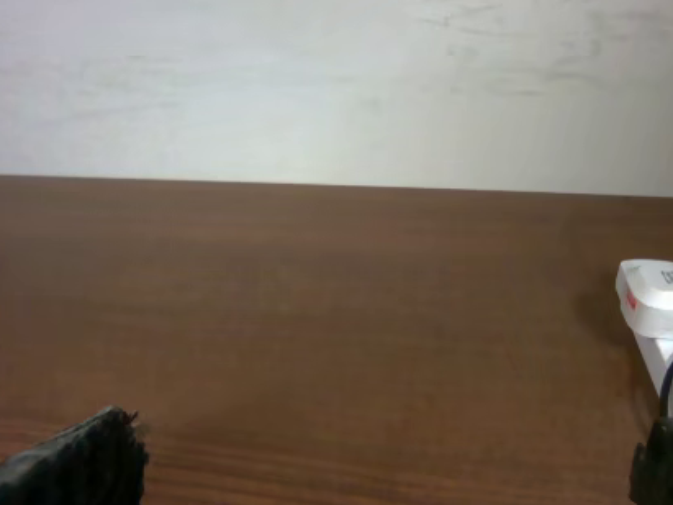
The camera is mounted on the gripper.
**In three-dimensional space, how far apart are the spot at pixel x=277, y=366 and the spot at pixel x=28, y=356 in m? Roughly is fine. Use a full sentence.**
From the spot at pixel x=277, y=366 to the spot at pixel x=28, y=356 it is 0.18 meters.

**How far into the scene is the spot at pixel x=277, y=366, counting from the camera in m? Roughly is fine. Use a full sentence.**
The range from the camera to the spot at pixel x=277, y=366 is 0.37 meters.

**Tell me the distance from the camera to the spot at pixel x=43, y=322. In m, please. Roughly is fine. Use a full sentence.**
The spot at pixel x=43, y=322 appears at a camera distance of 0.44 meters.

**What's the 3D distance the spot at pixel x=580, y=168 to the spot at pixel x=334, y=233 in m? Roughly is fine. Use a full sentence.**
The distance of the spot at pixel x=580, y=168 from the spot at pixel x=334, y=233 is about 0.28 meters.

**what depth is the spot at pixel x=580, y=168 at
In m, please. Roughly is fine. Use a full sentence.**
Measured from the camera, the spot at pixel x=580, y=168 is 0.56 meters away.

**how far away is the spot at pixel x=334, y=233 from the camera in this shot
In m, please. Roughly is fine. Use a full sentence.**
From the lens, the spot at pixel x=334, y=233 is about 0.53 meters away.

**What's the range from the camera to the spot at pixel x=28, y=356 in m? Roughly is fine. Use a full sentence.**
The z-distance from the camera to the spot at pixel x=28, y=356 is 0.40 meters.

